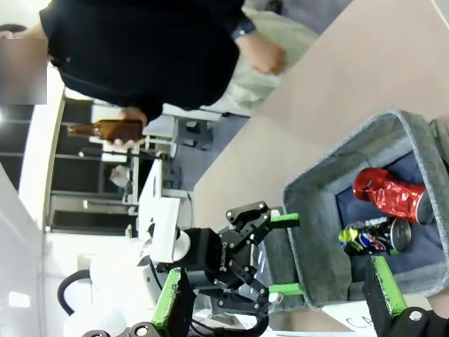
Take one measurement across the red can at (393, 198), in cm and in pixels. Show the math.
Actual size ≈ 5.1 cm
Edges: (386, 215), (401, 180)
Size in the image = sqrt((401 - 386)^2 + (215 - 180)^2) = 38 px
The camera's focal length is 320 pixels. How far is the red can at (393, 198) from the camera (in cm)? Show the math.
Depth = focal length * actual size / size in the image = 320 * 5.1 / 38 = 42.9 cm
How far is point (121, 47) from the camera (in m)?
0.70
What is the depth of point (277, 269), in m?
0.62
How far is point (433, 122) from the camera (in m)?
0.39
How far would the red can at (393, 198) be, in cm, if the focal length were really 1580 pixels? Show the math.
Depth = focal length * actual size / size in the image = 1580 * 5.1 / 38 = 212.1 cm
